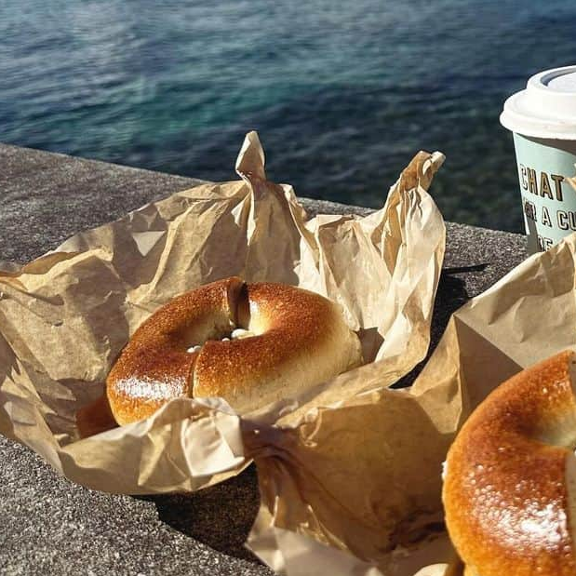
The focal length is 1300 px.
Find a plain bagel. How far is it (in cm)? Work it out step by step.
Location: (231, 348)
Edges: (110, 371), (346, 326)
Size in the image = √((346 − 110)² + (371 − 326)²) = 240 px
Physical size ≈ 9.9 cm
Depth = focal length × physical size / size in the image = 1300 × 9.9 / 240 = 53.6 cm
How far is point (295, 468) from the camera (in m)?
0.447
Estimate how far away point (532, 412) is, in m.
0.438
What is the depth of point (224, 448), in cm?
44.0
